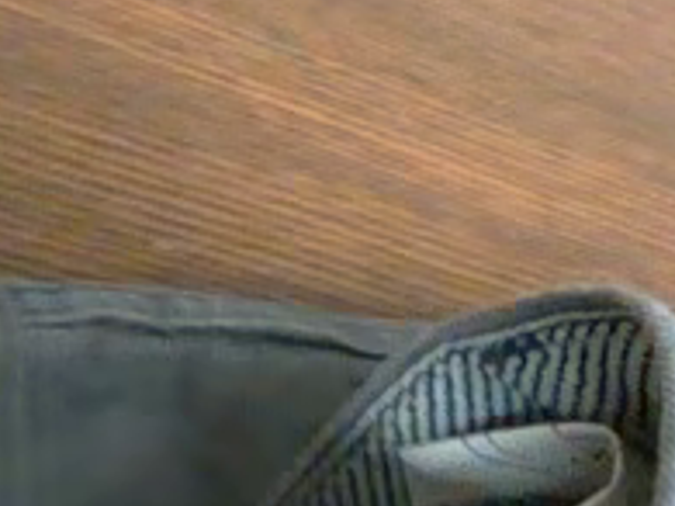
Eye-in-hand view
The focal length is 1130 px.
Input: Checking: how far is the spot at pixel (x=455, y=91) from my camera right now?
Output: 23.8 centimeters
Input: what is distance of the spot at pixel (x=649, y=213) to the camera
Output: 24.4 centimeters
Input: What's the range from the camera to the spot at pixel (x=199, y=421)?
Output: 18.1 centimeters
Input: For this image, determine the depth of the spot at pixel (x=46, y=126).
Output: 19.9 centimeters
